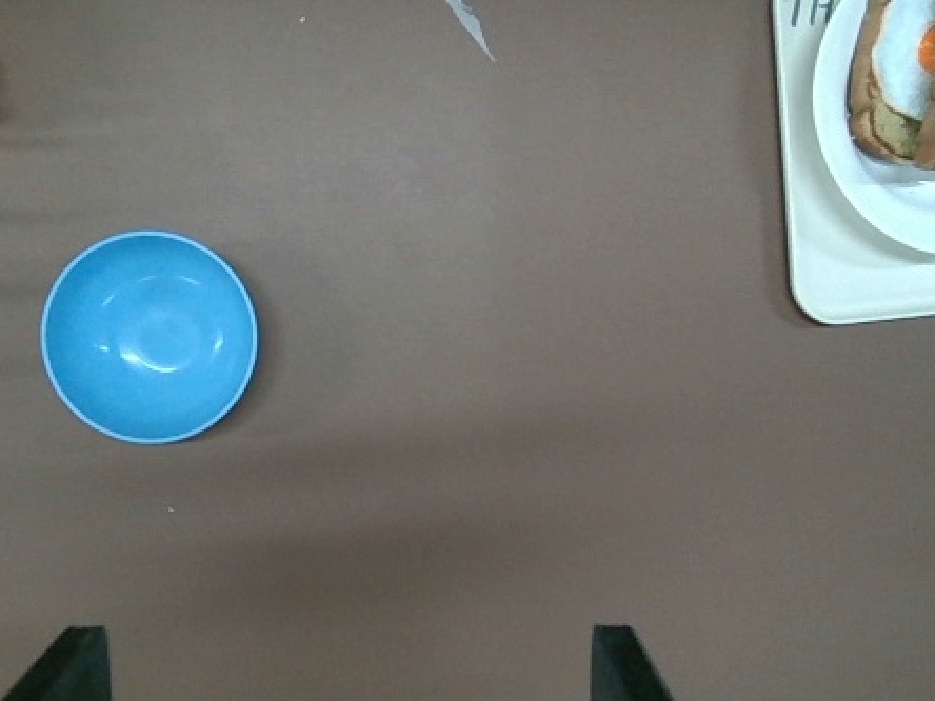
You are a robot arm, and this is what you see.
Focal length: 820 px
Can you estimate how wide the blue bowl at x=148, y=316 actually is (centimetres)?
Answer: Approximately 13.8 cm
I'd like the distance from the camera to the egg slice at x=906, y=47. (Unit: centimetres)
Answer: Approximately 54.1 cm
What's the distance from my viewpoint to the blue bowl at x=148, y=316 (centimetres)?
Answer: Approximately 55.0 cm
